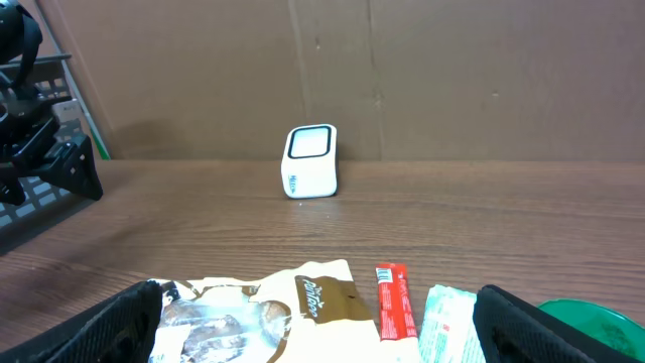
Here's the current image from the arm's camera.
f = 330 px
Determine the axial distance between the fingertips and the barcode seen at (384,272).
approximately 20.6 centimeters
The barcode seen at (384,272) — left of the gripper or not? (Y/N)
N
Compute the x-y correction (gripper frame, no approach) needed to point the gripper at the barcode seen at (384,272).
6.8 centimeters right, 16.4 centimeters down
